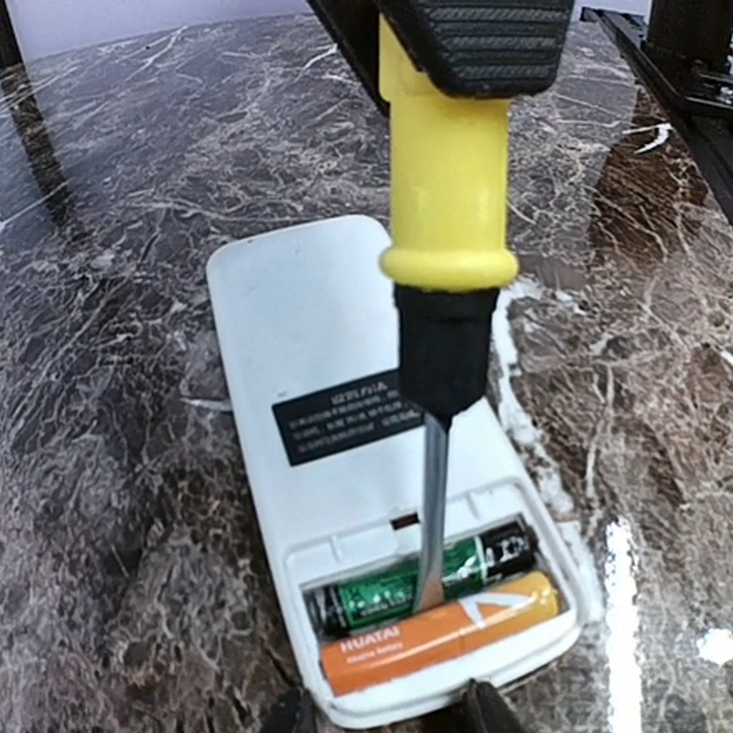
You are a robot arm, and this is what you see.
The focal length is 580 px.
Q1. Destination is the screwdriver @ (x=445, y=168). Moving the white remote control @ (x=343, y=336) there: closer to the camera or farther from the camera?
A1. Closer.

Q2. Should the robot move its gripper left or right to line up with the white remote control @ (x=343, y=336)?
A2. Left.

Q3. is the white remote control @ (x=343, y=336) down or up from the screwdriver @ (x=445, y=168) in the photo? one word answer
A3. Down.

